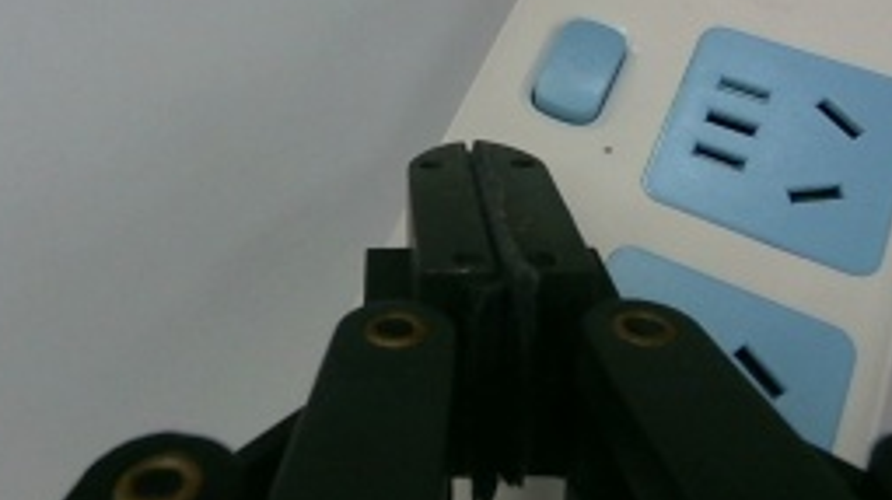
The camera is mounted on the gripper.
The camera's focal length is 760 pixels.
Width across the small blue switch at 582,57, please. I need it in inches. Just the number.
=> 0.5
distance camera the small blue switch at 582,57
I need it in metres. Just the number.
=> 0.127
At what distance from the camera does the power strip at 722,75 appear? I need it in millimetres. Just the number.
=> 124
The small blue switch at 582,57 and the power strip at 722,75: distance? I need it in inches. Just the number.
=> 0.9
